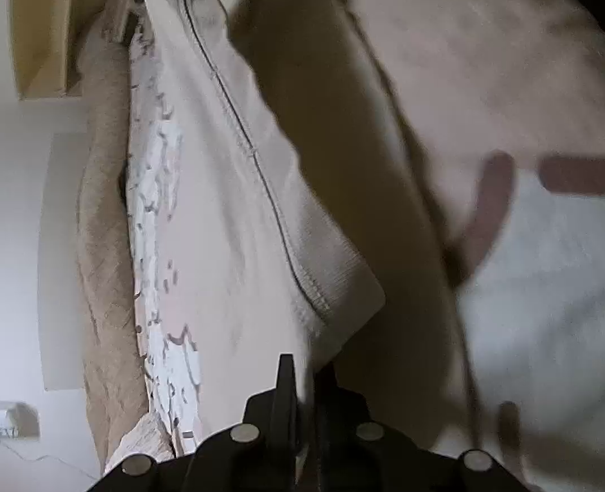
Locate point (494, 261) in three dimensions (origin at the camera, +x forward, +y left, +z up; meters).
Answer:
(0.091, -0.057, -0.004)

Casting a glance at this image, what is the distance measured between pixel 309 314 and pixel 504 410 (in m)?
0.069

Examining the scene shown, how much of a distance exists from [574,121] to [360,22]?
101mm

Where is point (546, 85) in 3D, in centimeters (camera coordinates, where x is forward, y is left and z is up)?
(7.2, -6.8, 4.7)

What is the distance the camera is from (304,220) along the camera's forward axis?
0.104 meters

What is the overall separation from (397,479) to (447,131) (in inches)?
3.97

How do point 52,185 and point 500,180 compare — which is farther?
point 52,185

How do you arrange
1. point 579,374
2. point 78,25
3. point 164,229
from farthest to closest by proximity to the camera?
point 78,25 > point 164,229 > point 579,374

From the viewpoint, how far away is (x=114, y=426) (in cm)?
88.5

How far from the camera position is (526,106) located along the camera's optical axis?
0.078 metres

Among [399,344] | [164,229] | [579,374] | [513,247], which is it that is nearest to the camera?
[579,374]

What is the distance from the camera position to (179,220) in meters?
0.460

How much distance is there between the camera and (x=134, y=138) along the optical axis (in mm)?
1047

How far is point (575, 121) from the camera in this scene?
6.6cm

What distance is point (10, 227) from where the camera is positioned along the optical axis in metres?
1.082

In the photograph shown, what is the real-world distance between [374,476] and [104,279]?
1.148 metres

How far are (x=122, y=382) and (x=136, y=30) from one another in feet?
4.279

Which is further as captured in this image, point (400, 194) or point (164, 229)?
point (164, 229)

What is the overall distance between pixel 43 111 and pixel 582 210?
196.5cm

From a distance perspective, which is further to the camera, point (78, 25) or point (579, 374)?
point (78, 25)

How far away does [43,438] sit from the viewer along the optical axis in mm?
903

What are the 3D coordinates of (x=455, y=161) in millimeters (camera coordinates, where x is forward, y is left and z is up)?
(101, -49, 28)

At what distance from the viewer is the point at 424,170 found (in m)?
0.111
